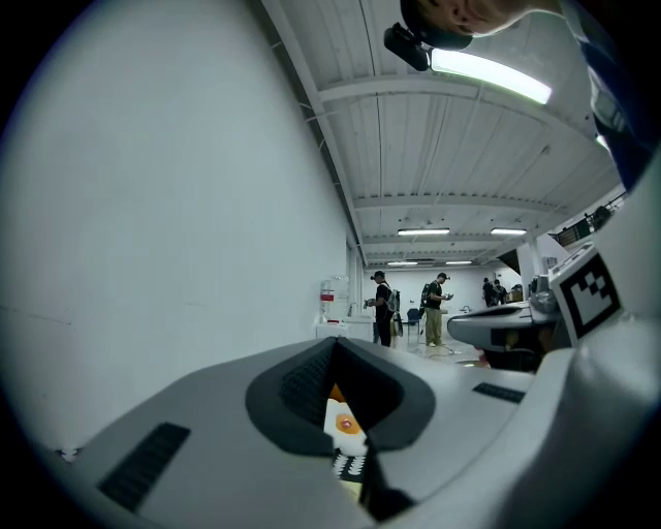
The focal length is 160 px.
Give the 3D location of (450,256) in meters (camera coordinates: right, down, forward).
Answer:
(3.772, -0.215, 4.269)

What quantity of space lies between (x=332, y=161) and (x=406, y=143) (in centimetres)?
103.5

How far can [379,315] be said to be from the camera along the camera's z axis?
267.0cm

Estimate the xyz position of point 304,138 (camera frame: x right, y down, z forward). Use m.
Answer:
(-0.263, -1.157, 1.206)

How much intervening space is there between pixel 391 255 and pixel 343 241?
2.65 metres

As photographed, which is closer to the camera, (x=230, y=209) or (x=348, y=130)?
(x=230, y=209)

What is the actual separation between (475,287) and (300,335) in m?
5.67

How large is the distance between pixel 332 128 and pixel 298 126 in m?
0.66

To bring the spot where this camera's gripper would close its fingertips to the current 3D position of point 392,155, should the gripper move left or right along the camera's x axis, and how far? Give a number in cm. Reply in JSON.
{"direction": "right", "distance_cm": 83.7}

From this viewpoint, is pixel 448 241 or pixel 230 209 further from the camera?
pixel 448 241

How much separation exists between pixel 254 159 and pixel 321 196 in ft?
3.55

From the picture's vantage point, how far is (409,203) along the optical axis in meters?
2.60

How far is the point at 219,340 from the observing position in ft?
1.50

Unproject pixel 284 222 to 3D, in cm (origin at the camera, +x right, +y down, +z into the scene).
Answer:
(-30.1, -25.7, 93.6)

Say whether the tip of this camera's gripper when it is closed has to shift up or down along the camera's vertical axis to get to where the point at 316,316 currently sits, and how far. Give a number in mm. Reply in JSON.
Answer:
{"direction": "down", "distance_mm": 441}

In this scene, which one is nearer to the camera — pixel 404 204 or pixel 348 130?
pixel 348 130

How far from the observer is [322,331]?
1329mm

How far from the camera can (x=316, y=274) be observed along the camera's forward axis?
56.62 inches

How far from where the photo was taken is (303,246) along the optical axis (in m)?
1.19

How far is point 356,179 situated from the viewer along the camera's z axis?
239.4 cm

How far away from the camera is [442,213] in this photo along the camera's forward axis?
2979mm

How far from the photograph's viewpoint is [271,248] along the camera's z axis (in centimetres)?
80.3

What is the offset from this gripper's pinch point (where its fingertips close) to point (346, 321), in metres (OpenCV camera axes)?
(0.218, 0.889, 2.299)

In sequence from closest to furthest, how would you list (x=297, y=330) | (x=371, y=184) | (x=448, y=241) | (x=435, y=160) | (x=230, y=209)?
(x=230, y=209) → (x=297, y=330) → (x=435, y=160) → (x=371, y=184) → (x=448, y=241)

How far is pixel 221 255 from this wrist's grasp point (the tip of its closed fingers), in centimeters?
57.8

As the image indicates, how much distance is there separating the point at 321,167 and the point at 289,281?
1.49 m

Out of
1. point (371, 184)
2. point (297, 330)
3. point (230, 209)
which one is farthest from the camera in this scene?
point (371, 184)
